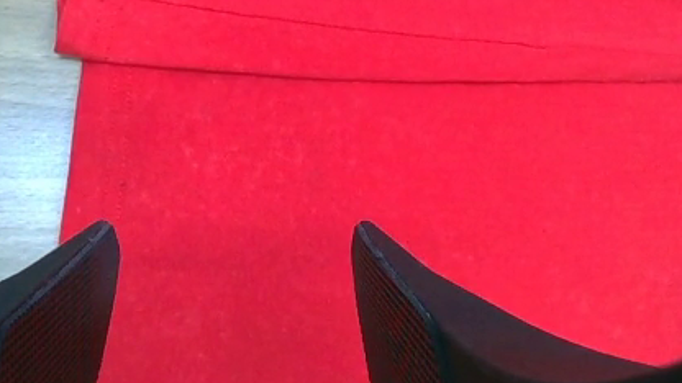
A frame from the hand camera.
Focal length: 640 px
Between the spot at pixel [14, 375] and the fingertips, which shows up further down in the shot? the spot at pixel [14, 375]
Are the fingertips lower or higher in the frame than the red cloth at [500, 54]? lower
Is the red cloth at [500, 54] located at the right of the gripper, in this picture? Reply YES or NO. YES
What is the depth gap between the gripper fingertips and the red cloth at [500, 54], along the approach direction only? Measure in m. 0.135 m
